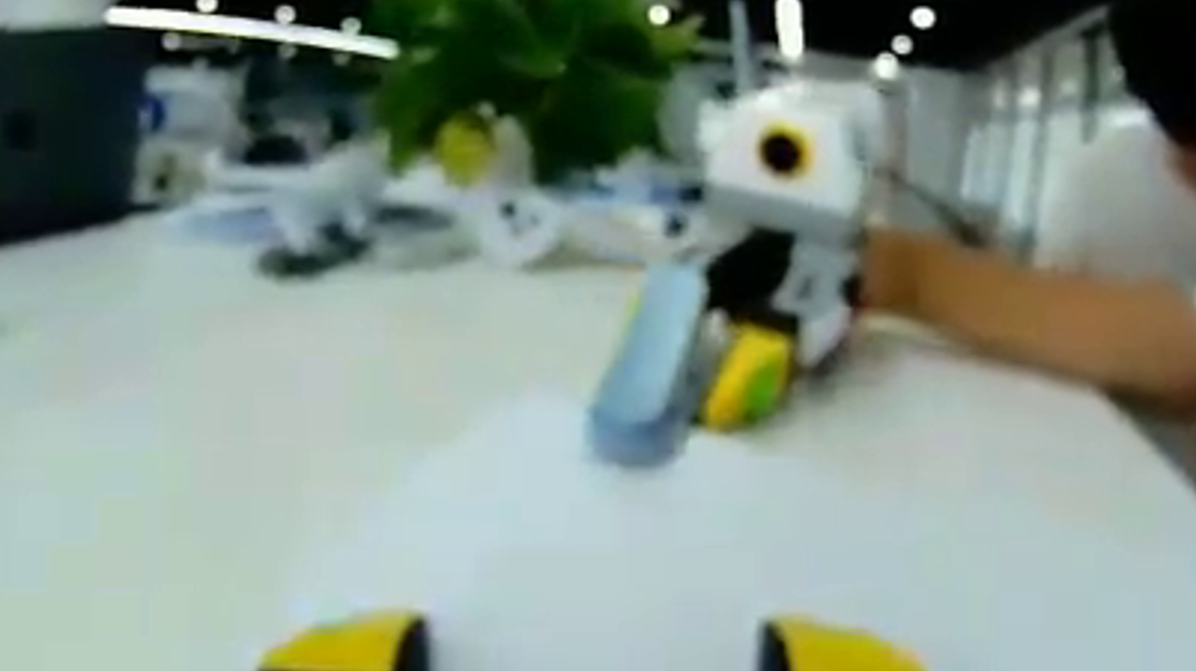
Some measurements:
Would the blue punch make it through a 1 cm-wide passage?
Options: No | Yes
No
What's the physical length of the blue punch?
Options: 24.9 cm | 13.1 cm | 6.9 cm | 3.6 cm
6.9 cm
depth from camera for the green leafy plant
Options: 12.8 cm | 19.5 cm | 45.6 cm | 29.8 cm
45.6 cm
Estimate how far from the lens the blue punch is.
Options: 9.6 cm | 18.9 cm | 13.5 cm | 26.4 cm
18.9 cm
